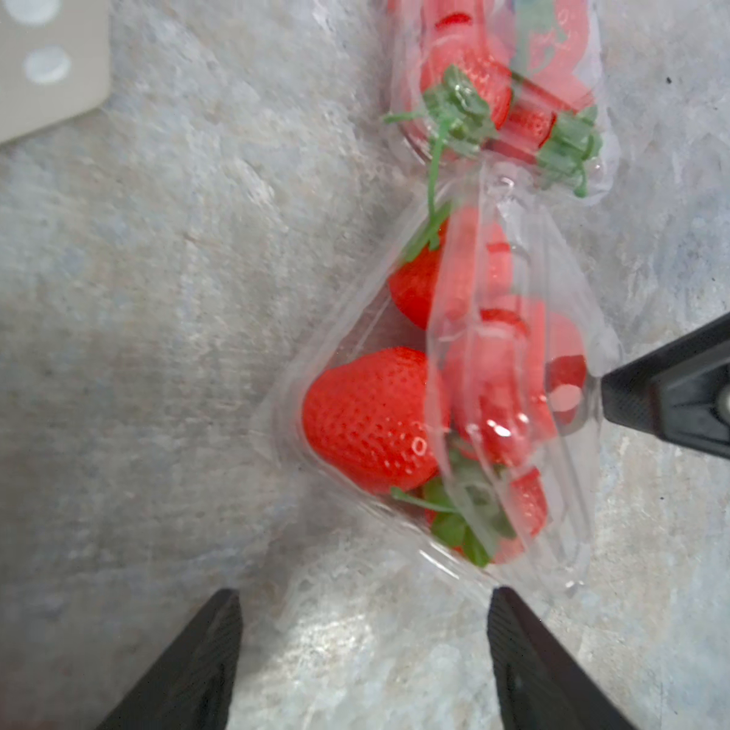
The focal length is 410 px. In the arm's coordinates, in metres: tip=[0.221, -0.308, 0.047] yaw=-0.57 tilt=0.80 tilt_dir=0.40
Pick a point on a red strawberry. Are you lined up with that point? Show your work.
Red strawberry: pixel (365, 399)
Spot straight below the gripper: (310, 565)
Error right in the picture ≈ 0.002 m
Error up in the picture ≈ 0.045 m
Picture right, in the arm's axes = (cos(yaw), sin(yaw)) = (cos(-0.57), sin(-0.57)) = (0.842, -0.540)
Picture up, in the arm's axes = (-sin(yaw), cos(yaw)) = (0.540, 0.842)
Move = error right × picture right + error up × picture up = 0.002 × (0.842, -0.540) + 0.045 × (0.540, 0.842) = (0.026, 0.037) m
Goal = tip + move = (0.221, -0.308) + (0.026, 0.037) = (0.247, -0.271) m
Length of the move = √(0.026² + 0.037²) = 0.045 m
Lined up (within 0.02 m)? 0.045 ≥ 0.02, so no
